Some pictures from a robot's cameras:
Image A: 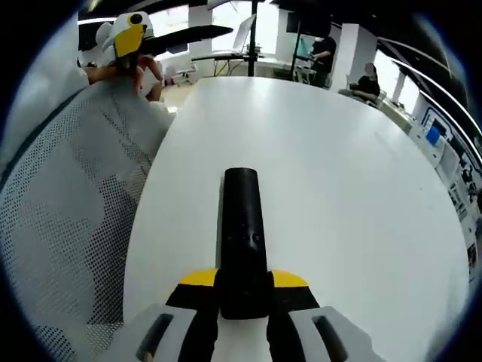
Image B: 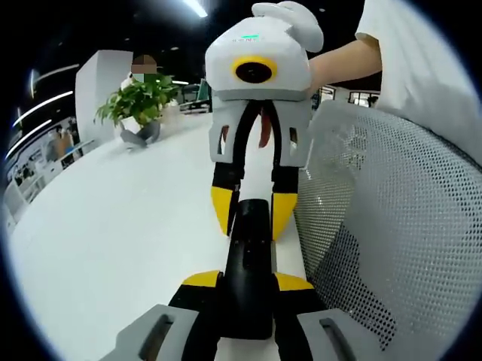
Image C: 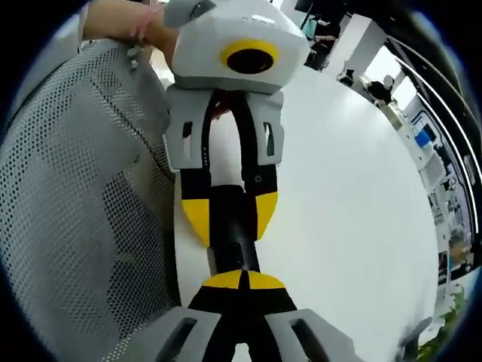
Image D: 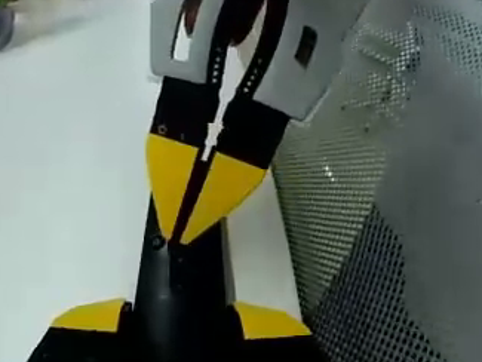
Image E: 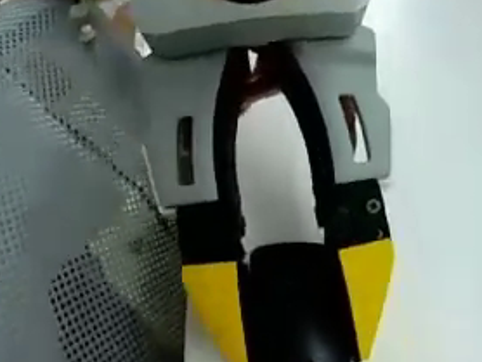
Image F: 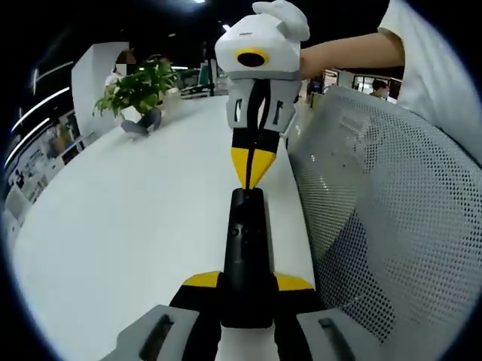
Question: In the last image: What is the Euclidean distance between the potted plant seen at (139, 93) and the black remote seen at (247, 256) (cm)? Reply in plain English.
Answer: The direct distance between the potted plant seen at (139, 93) and the black remote seen at (247, 256) works out to 65.2 cm.

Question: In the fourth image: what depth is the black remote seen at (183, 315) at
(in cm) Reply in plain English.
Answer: Seen from the camera, the black remote seen at (183, 315) lies at a depth of 11.5 cm.

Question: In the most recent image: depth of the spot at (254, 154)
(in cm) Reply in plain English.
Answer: Seen from the camera, the spot at (254, 154) lies at a depth of 18.0 cm.

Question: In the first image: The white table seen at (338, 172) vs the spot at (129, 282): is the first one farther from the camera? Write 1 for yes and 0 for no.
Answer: 1

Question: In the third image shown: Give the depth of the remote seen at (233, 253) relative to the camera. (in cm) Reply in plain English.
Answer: The remote seen at (233, 253) has a depth from the camera of 11.8 cm.

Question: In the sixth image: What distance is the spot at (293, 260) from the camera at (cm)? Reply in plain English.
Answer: The depth of the spot at (293, 260) is 13.5 cm.

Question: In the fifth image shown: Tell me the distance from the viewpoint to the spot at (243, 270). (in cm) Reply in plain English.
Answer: As far as I can tell, the spot at (243, 270) is 12.6 cm from the camera.

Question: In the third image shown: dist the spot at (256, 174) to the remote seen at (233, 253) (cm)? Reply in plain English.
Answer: As the crow flies, the spot at (256, 174) to the remote seen at (233, 253) is 6.3 cm.

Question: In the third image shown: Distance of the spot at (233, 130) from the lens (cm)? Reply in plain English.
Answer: The depth of the spot at (233, 130) is 20.6 cm.

